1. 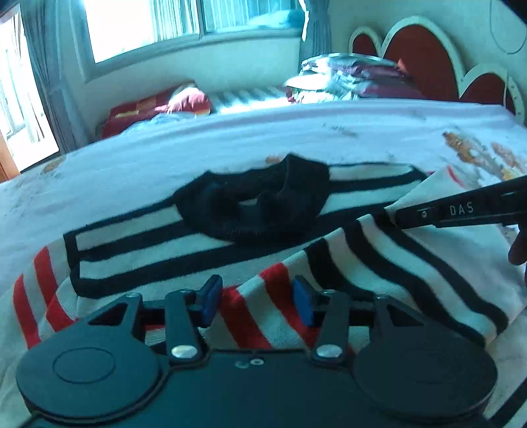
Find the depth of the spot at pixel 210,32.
Roughly 134.4 cm

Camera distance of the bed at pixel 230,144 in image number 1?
Roughly 32.1 cm

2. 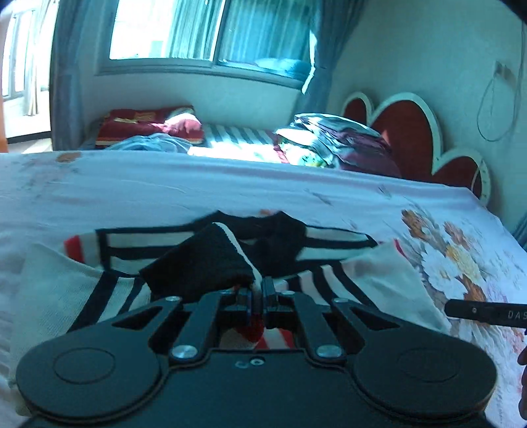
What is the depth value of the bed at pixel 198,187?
Roughly 40.0 cm

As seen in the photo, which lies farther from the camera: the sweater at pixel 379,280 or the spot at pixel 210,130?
The spot at pixel 210,130

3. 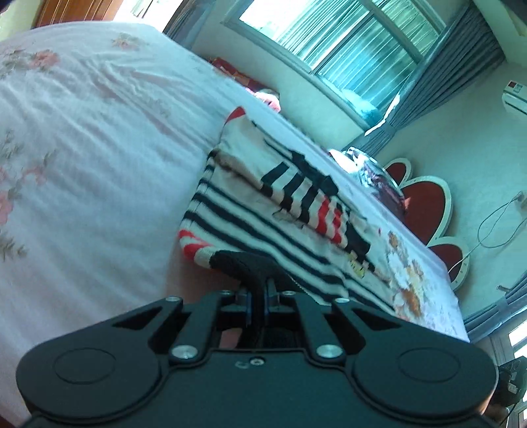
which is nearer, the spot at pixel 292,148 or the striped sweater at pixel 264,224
The striped sweater at pixel 264,224

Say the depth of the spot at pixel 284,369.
Roughly 5.4 cm

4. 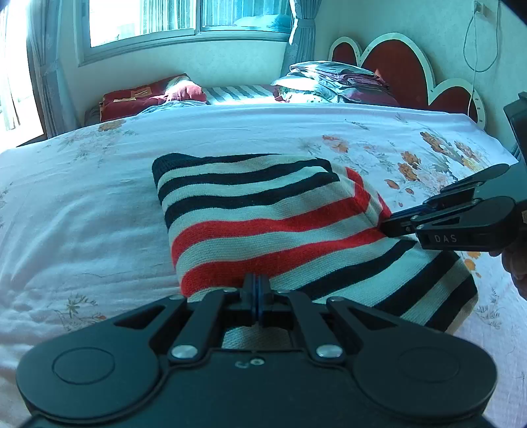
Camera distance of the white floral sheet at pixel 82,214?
Roughly 23.2 cm

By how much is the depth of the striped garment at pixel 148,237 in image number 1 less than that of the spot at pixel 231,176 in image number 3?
12.7 cm

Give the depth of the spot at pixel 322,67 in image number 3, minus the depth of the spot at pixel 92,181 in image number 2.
142.1 cm

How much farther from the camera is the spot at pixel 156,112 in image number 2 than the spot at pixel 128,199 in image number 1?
118.8 cm

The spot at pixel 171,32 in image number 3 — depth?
Roughly 140.0 cm

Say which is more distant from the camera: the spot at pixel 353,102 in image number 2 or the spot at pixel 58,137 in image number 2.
The spot at pixel 353,102 in image number 2

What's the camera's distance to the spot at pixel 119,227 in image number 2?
Roughly 28.6 cm

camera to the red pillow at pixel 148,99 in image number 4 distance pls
Roughly 116.0 cm

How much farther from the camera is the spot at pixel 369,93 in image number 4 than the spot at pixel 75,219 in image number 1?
79.7 cm

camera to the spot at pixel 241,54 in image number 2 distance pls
Roughly 159.3 cm

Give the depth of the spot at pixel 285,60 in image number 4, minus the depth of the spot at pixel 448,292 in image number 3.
80.3 cm

